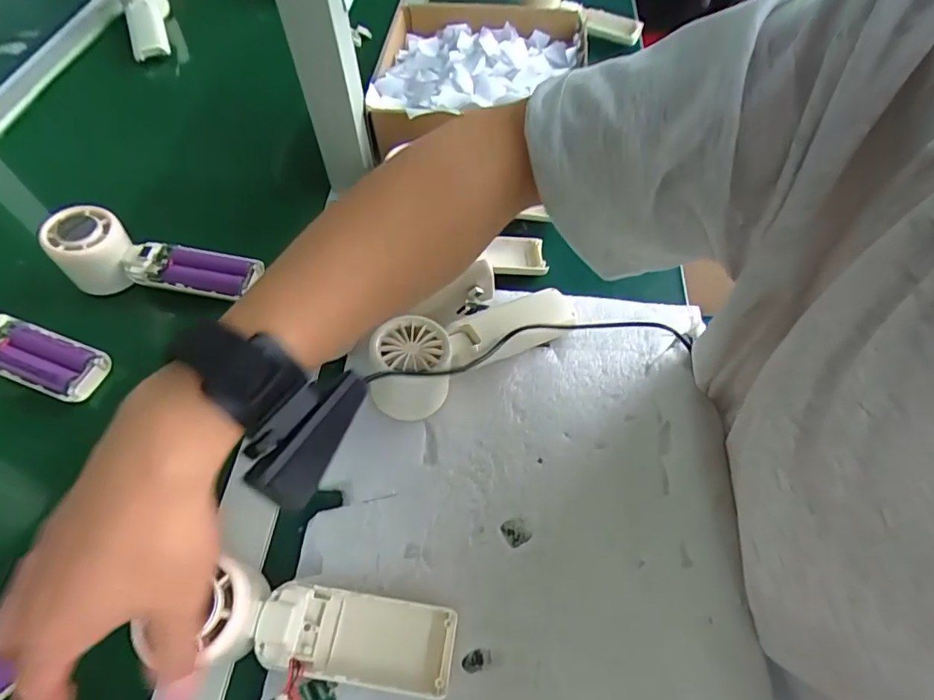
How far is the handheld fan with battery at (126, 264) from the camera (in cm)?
42.3
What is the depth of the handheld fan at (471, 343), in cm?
36.1
